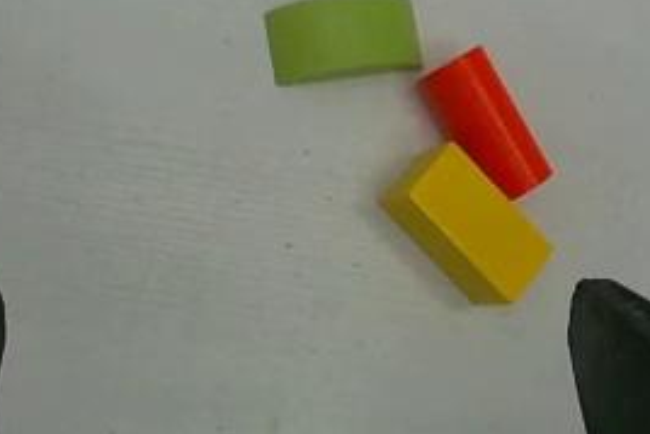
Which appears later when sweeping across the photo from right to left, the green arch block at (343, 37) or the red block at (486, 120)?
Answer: The green arch block.
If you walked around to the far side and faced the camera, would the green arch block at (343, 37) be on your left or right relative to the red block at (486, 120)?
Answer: Right.
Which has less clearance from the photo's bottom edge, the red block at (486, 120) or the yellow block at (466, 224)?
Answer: The yellow block.
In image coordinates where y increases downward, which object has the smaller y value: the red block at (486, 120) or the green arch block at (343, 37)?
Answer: The green arch block.
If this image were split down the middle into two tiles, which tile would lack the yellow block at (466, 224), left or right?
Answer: Left.
